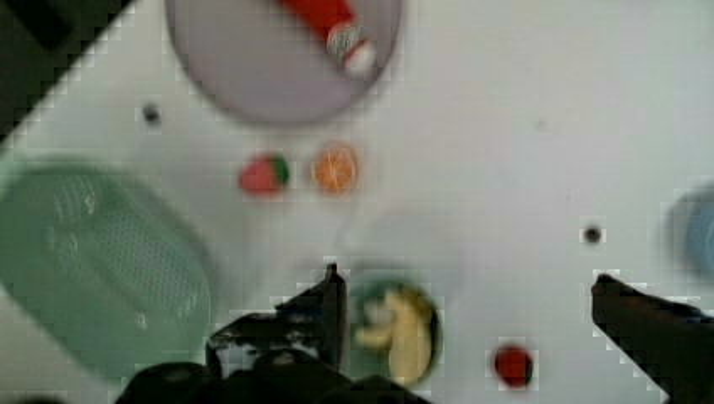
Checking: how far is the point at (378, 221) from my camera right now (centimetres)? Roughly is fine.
~58 cm.

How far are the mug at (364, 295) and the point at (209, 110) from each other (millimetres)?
~265 mm.

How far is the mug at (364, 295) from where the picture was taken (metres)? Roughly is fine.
~0.57 m.

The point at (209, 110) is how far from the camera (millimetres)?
~570 mm.

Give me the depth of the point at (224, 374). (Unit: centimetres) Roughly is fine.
~10 cm.

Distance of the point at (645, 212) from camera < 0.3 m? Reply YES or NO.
NO.

